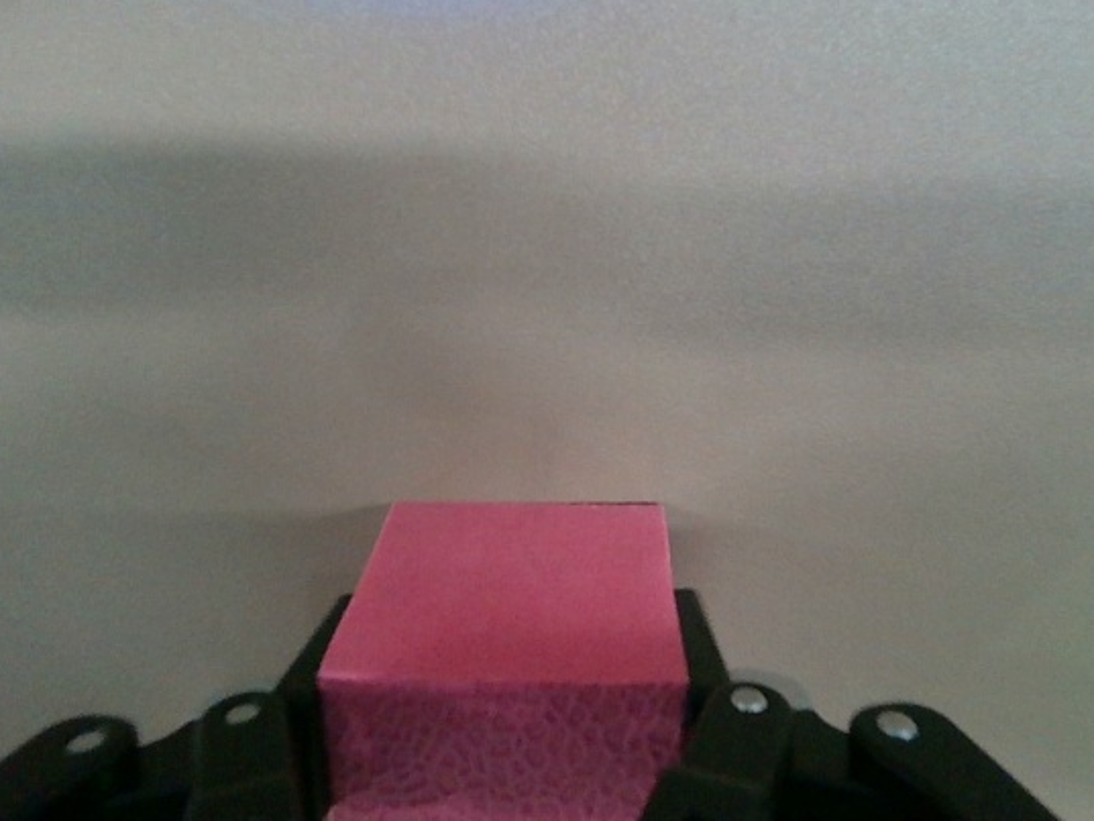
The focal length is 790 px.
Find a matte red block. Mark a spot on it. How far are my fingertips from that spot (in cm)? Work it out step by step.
Where the fingertips would meet: at (519, 622), depth ≈ 16.4 cm
Matte red block: at (506, 673), depth ≈ 11.5 cm
Ahead = object depth − fingertip depth = 11.5 − 16.4 = -4.9 cm
Right of the fingertips ≈ 0.1 cm
Down from the fingertips ≈ -1.0 cm
Total distance = √(ahead² + right² + down²) = √((-4.9)² + 0.1² + (-1.0)²) = 5.0 cm
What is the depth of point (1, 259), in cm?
15.3
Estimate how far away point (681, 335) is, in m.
0.159
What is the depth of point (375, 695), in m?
0.114
